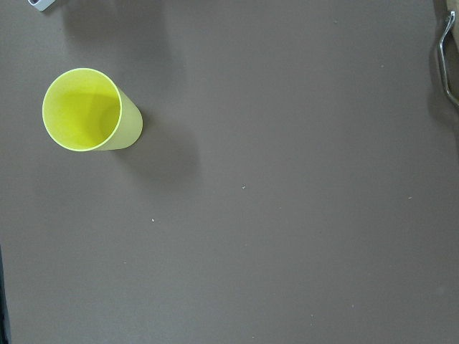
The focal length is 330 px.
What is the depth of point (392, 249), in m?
0.343
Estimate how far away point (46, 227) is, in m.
0.379
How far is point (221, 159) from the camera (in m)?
0.363
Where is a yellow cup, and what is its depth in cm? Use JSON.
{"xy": [90, 109], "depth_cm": 35.4}
